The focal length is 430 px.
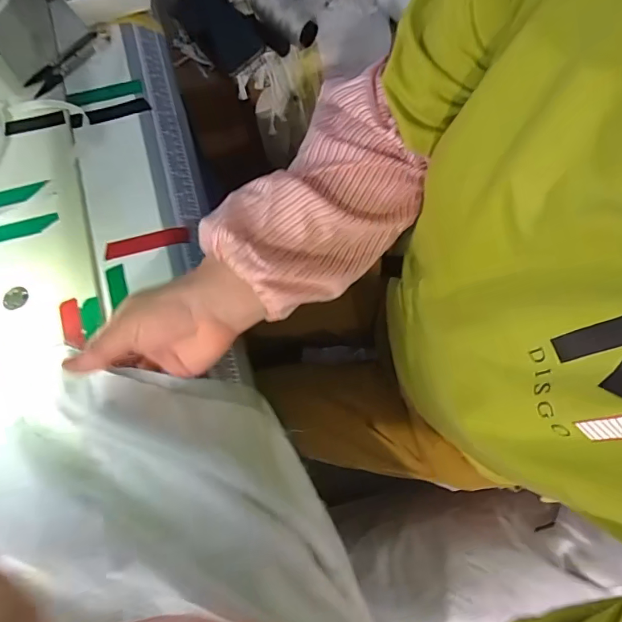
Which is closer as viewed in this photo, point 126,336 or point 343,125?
point 126,336

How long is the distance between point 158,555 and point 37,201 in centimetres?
35.1

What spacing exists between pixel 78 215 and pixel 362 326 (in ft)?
1.31

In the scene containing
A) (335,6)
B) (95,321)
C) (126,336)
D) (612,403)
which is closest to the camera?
(612,403)

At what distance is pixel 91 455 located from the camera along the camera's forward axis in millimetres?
353

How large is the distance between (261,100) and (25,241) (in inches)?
18.23

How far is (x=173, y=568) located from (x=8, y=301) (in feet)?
0.92

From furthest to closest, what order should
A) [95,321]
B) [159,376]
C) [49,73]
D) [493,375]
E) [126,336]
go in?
1. [49,73]
2. [95,321]
3. [159,376]
4. [126,336]
5. [493,375]

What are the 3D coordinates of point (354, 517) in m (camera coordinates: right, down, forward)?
(0.076, 0.358, 0.705)

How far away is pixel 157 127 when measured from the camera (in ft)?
1.58

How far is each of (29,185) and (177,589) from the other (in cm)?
39.9

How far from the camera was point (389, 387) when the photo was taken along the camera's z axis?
1.736 ft

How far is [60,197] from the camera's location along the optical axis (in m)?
0.45

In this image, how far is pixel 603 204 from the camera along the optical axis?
0.608 ft

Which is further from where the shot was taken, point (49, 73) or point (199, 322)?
point (49, 73)

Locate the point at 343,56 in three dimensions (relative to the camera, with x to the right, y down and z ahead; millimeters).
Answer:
(57, -416, 749)

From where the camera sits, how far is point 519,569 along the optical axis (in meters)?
0.54

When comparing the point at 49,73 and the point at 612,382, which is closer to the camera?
the point at 612,382

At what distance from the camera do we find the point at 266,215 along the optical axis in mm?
318

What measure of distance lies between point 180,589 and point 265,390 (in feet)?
0.86

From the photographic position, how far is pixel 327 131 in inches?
13.64

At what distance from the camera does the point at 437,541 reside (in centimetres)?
58.5

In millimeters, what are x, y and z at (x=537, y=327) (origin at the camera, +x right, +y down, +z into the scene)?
(121, 10, 220)
